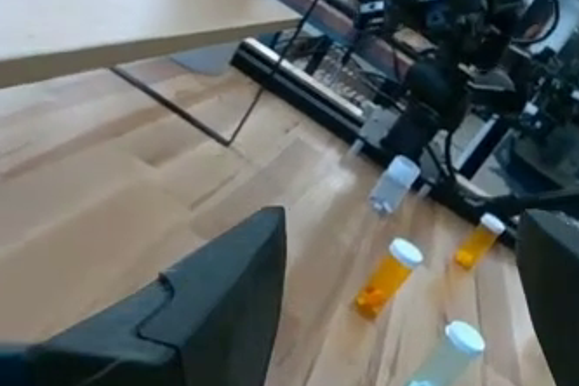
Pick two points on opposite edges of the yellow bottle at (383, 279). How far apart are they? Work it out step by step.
Actual span ≈ 6.8 cm
Edges: (358, 310), (413, 244)
Apparent span = √((413 − 358)² + (310 − 244)²) = 86 px
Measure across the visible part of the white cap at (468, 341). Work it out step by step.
Actual span ≈ 2.7 cm
Edges: (450, 323), (481, 354)
Apparent span = √((481 − 450)² + (354 − 323)²) = 44 px
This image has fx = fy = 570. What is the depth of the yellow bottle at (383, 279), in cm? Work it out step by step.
Depth = focal length × actual span / apparent span = 570 × 6.8 / 86 = 45.1 cm
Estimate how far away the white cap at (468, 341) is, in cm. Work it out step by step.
Depth = focal length × actual span / apparent span = 570 × 2.7 / 44 = 35.0 cm
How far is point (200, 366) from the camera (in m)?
0.062
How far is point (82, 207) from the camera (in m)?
0.365
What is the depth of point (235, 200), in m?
0.479
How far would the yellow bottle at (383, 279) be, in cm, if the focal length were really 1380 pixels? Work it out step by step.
Depth = focal length × actual span / apparent span = 1380 × 6.8 / 86 = 109.1 cm
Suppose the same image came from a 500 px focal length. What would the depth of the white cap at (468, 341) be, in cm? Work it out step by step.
Depth = focal length × actual span / apparent span = 500 × 2.7 / 44 = 30.7 cm
